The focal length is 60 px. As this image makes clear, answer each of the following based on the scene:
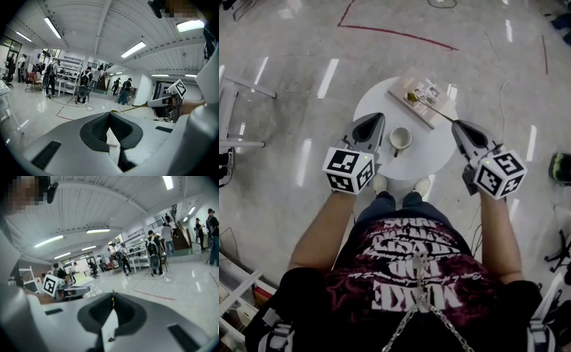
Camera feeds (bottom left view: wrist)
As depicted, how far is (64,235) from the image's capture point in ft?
6.436

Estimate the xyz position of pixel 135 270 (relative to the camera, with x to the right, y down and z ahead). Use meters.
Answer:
(1.308, 0.313, 2.654)

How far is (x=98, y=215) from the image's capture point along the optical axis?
6.220 ft

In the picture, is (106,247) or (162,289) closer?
(162,289)

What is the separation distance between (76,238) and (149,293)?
4.141 meters

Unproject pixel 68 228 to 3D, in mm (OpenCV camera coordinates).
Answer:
(-1743, -1489, 1885)

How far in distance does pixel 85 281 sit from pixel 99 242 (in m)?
4.081

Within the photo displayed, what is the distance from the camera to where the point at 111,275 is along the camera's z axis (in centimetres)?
367.9

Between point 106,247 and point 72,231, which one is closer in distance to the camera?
point 72,231

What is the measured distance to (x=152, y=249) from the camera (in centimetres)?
147.3

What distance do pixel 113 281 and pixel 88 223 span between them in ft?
9.722

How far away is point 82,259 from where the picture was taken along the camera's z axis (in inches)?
205.15

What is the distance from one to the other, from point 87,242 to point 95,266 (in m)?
2.042

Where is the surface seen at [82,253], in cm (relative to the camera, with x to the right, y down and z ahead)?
(-250.4, -101.8, 509.2)

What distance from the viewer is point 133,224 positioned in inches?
114.40

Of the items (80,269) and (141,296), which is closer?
(141,296)

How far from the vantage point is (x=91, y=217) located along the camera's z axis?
71.84 inches

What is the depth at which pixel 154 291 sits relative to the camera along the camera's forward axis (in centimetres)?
111.6

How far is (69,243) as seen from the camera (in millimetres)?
3219

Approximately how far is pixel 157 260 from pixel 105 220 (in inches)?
107.67

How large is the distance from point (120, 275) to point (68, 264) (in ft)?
16.096

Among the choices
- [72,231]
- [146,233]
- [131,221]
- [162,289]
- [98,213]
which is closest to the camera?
[162,289]

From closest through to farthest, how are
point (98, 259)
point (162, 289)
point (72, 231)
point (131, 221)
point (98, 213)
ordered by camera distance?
point (162, 289), point (98, 213), point (72, 231), point (131, 221), point (98, 259)
